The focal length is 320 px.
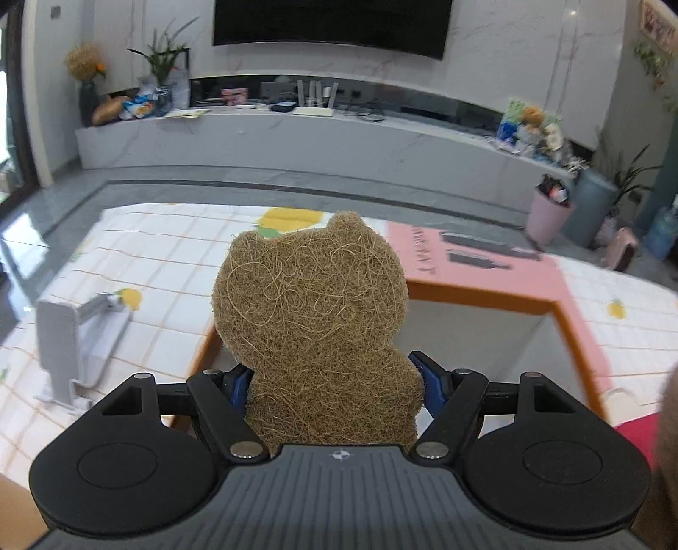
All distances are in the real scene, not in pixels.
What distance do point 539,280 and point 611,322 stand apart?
0.150 m

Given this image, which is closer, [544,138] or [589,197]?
[589,197]

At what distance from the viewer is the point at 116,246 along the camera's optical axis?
0.359 m

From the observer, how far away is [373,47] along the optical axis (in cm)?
121.6

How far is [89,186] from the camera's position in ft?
4.415

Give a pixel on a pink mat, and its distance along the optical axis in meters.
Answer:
(487, 270), 0.397 meters

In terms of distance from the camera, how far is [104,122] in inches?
53.14

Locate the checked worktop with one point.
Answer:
(169, 270)

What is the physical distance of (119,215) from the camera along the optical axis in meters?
0.419

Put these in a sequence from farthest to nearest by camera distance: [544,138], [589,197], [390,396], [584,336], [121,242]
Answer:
1. [544,138]
2. [589,197]
3. [121,242]
4. [584,336]
5. [390,396]

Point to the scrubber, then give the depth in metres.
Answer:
[311,325], 0.108 metres

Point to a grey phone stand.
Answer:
(63, 346)

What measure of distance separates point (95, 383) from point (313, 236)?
25.3 cm

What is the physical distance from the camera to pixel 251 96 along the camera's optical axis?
4.958ft

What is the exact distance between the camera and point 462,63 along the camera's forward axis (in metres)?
1.273

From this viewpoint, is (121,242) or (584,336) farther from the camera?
(121,242)

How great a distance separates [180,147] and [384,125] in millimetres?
1092

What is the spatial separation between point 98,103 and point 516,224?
104.17 inches

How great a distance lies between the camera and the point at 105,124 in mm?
1354

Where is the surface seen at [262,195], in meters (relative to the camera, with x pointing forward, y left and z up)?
(1.334, 0.343, 0.387)

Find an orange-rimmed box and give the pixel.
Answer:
[479,298]

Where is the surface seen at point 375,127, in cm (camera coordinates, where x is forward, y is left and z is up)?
(135.9, -16.7, 73.5)
